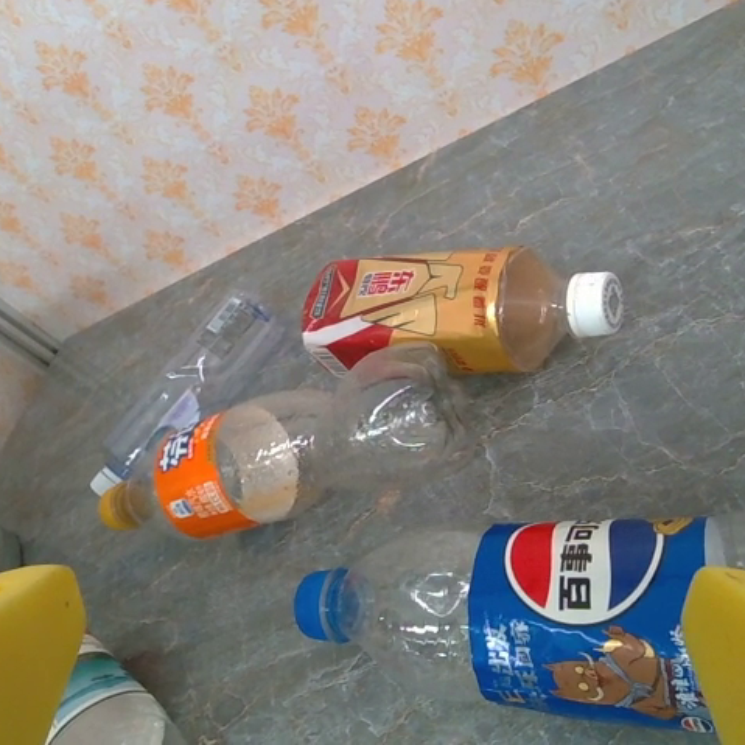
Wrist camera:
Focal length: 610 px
How do I get the white cap at (594, 297) to the location of the Pepsi bottle at (546, 616)? Answer in camera directions: left/right, up/down, forward/back. Use inches.

left by 1.7, down by 4.4, back by 3.2

If the gripper wants to steer clear of the yellow cap at (114, 504), which way should it move laterally?

right

Up or down: where is the white cap at (594, 297) in the image relative to the yellow cap at (114, 504)?

up

Would a robot that picked up the yellow cap at (114, 504) and carried it to the Pepsi bottle need to move it farther from the camera or closer to the camera?

closer

